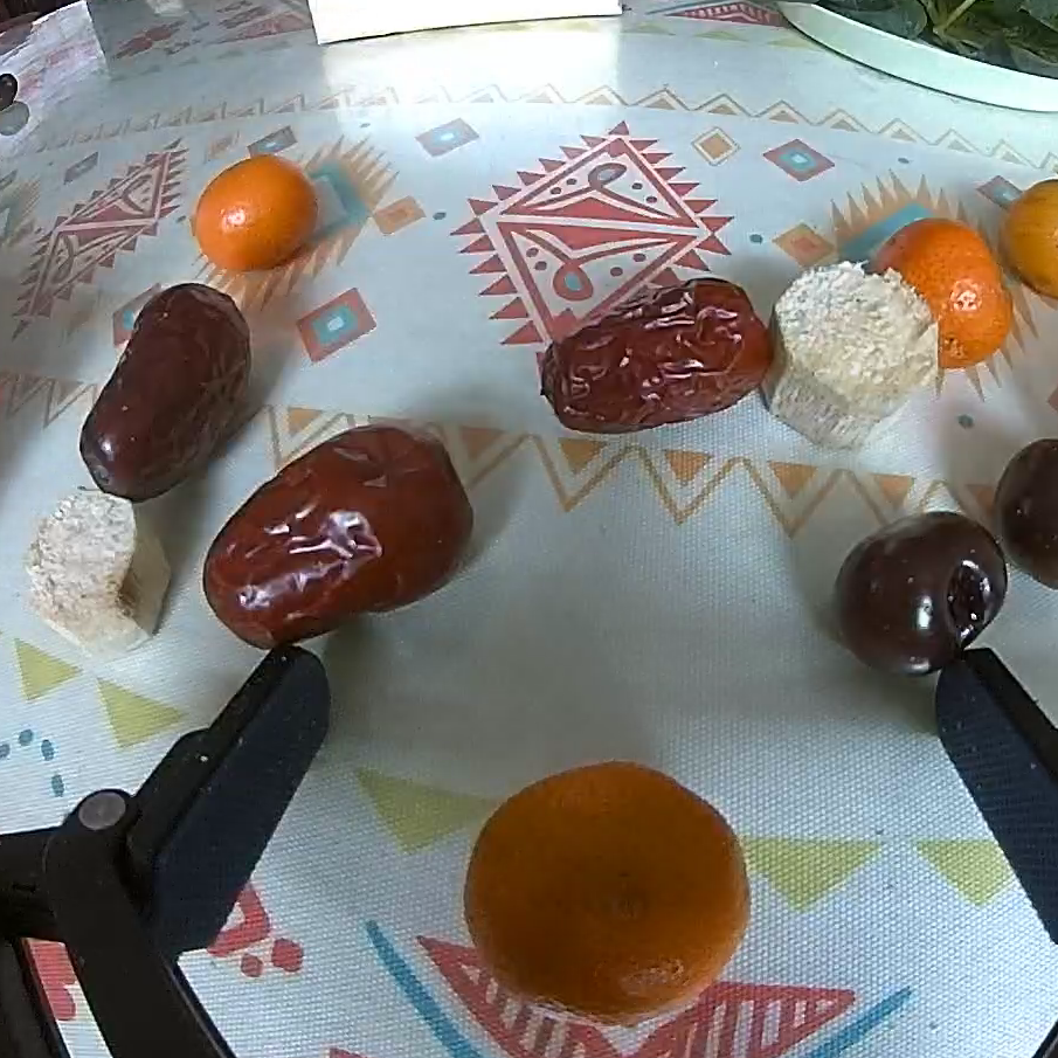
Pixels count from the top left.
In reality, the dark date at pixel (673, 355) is 2.3 cm wide.
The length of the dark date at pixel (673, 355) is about 4.2 cm.
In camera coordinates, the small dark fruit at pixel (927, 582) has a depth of 9.6 cm.
